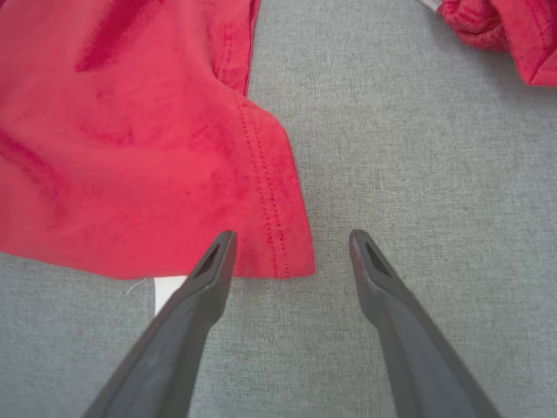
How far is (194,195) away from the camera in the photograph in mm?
142

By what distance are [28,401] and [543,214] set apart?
27.3 centimetres

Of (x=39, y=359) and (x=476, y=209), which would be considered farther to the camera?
(x=39, y=359)

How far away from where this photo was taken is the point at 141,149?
0.162m

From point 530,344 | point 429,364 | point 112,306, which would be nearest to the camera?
point 429,364

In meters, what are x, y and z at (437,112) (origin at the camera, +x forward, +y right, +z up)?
(0.140, 0.083, 0.050)

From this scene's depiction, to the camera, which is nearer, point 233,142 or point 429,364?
point 429,364

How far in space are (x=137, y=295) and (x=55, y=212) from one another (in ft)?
0.211

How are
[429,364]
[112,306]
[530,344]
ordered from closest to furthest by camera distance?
[429,364], [530,344], [112,306]

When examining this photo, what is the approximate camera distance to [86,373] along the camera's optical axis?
0.480 ft

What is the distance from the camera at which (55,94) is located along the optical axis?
18.6 centimetres

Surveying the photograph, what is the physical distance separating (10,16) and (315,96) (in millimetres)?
237

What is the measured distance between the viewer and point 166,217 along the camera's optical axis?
0.483 ft

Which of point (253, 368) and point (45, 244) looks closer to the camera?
point (253, 368)

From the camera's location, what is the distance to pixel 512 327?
111mm

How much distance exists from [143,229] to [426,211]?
14.0 centimetres

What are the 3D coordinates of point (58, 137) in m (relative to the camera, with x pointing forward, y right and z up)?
(0.170, -0.127, 0.041)

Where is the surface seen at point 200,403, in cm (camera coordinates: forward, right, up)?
(12.7, -3.4, -8.6)

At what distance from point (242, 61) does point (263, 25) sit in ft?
0.120

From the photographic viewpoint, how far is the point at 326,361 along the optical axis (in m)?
0.124

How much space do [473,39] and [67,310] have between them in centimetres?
25.5

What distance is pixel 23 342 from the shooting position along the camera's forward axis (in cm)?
15.7

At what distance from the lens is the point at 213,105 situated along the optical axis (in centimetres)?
14.4
